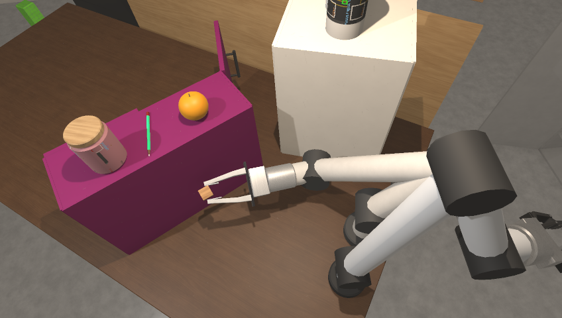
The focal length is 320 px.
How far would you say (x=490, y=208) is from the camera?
39.6cm

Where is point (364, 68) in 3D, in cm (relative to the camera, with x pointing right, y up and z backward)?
(19.2, 20.7, -73.1)

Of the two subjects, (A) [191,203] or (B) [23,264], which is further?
(B) [23,264]

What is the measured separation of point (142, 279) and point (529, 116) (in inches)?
88.56

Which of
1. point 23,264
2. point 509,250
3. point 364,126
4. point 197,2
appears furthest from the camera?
point 23,264

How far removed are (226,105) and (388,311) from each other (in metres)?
1.45

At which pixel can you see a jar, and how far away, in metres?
[95,144], 0.641 metres

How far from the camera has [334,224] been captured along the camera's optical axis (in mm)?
961

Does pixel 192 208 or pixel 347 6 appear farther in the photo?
pixel 192 208

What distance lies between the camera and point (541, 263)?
0.56 metres

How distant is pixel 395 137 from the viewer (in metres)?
1.12

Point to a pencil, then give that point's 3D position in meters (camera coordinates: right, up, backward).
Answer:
(148, 133), at (-0.318, 0.061, -0.766)

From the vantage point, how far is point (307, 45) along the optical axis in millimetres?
737

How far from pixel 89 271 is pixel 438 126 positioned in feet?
8.08

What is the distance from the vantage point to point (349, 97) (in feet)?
2.68

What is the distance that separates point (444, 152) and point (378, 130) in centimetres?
50.5

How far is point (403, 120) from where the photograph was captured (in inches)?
45.74

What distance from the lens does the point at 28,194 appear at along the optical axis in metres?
1.07

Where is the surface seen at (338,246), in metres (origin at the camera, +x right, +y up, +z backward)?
(0.168, -0.252, -0.924)
